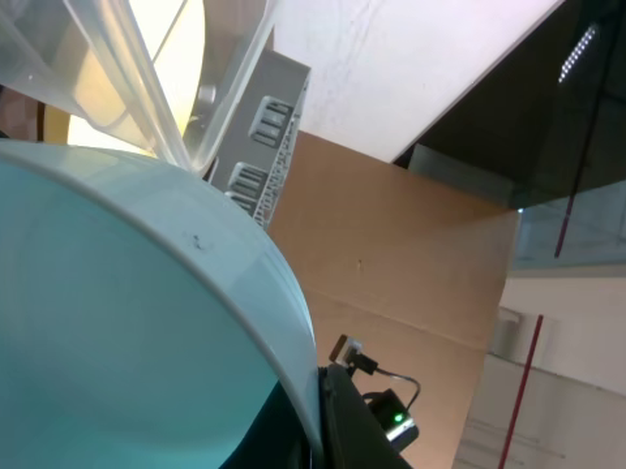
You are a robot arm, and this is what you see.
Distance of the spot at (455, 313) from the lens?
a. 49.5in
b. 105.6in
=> a
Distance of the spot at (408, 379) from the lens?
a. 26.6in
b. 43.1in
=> b
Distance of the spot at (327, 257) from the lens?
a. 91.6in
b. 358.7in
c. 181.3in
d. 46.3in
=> d
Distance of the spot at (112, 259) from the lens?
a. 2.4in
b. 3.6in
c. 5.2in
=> c
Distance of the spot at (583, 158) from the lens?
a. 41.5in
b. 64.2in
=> a
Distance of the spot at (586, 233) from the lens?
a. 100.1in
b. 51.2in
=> a
